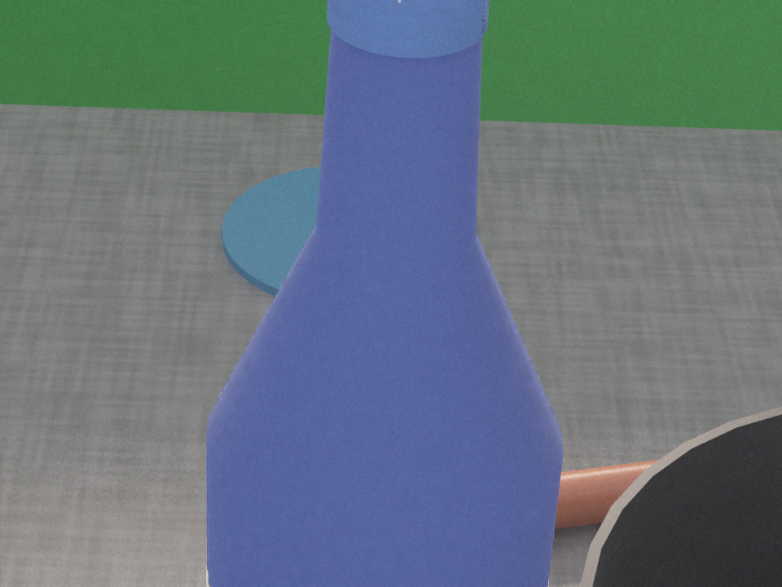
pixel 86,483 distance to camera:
0.716 m.
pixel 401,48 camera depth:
0.375 m.
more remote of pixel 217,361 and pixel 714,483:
Pixel 217,361.
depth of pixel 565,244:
0.856 m.
